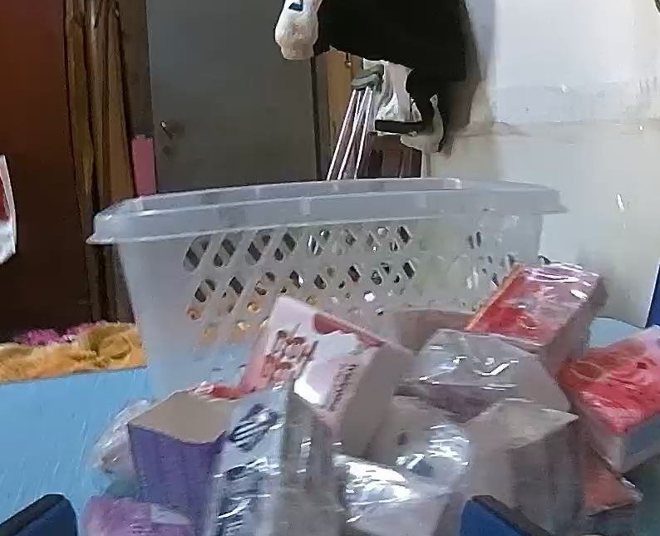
the blue table at (1,445) camera depth (metres): 0.3
the white basket at (333,262) camera depth (metres): 0.3
the spot at pixel (487,79) camera depth (metres): 1.4
the spot at pixel (371,86) camera depth (metres): 2.0
the spot at pixel (12,161) camera depth (metres): 2.2
the spot at pixel (650,85) camera depth (metres): 0.9
farther object (the spot at pixel (3,112) | the spot at pixel (429,460)): spot at pixel (3,112)
estimated depth of the spot at pixel (20,145) (metres): 2.2
